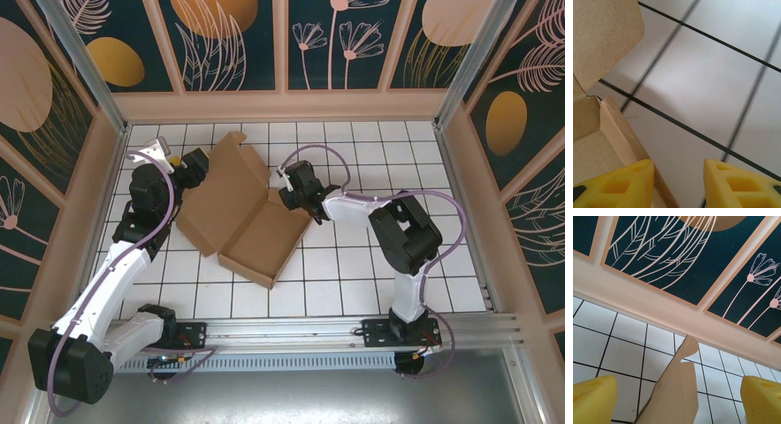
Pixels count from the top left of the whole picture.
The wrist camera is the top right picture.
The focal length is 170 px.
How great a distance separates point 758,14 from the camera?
0.198 metres

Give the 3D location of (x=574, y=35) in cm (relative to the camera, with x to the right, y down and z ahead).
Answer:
(-5.2, -3.5, 8.6)

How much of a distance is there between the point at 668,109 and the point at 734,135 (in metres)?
0.064

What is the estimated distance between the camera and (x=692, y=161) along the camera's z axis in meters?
0.144

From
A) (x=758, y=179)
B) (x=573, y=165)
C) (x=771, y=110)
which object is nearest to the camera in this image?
(x=758, y=179)

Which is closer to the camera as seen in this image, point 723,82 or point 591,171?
point 591,171

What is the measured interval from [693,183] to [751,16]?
0.189 m

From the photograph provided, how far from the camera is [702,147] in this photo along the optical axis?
0.487 ft

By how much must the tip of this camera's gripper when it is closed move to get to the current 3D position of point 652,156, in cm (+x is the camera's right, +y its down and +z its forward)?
(-2.2, 0.9, 5.1)

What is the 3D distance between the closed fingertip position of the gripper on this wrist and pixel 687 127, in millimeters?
63

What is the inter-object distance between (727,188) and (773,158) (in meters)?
0.111

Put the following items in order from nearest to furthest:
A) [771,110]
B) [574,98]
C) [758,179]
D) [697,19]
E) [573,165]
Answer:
[758,179]
[574,98]
[573,165]
[771,110]
[697,19]

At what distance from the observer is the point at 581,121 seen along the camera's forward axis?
4.63 inches

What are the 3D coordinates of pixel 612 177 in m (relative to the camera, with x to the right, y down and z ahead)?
(-0.027, 0.031, 0.070)

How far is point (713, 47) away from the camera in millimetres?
181

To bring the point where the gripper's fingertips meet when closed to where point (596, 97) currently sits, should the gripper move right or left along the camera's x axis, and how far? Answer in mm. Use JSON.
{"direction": "left", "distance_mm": 53}

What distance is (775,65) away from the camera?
178 mm

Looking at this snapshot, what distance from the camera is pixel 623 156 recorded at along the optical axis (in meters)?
0.121

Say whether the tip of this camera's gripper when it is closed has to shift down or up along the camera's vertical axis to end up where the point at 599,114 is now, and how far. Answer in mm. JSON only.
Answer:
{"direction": "up", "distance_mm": 28}

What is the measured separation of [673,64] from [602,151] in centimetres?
10.2

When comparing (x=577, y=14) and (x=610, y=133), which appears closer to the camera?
(x=577, y=14)

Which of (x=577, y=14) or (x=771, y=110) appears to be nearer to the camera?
(x=577, y=14)

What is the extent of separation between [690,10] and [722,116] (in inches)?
4.94

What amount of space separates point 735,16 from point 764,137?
0.451 feet

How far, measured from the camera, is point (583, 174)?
129 millimetres

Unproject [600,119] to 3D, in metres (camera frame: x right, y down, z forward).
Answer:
(-0.058, 0.012, 0.128)

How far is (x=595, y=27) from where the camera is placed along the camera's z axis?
8.9 centimetres
